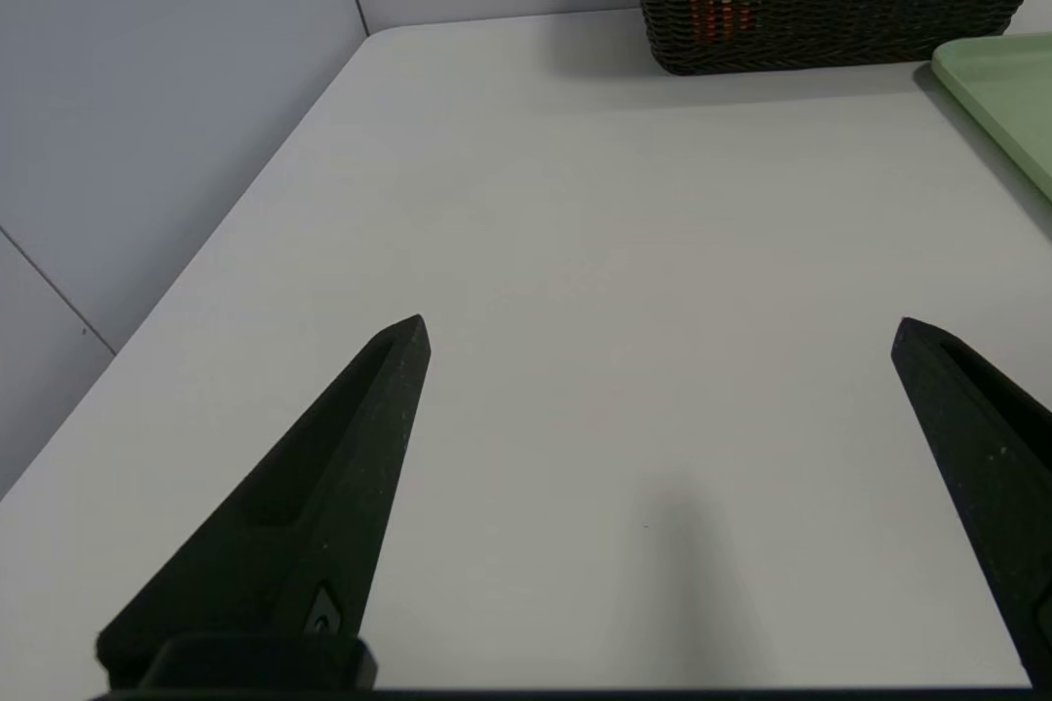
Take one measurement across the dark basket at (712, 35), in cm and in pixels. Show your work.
Real span ≈ 20.8 cm
Edges: (649, 37), (961, 37)
Span in pixels = 961 − 649 = 312 px
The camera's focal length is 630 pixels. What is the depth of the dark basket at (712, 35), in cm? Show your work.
Depth = focal length × real span / span in pixels = 630 × 20.8 / 312 = 42.0 cm
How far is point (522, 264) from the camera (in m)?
0.292
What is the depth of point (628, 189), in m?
0.332
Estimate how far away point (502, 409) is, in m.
0.230
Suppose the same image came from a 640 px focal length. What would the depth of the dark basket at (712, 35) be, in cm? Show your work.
Depth = focal length × real span / span in pixels = 640 × 20.8 / 312 = 42.7 cm
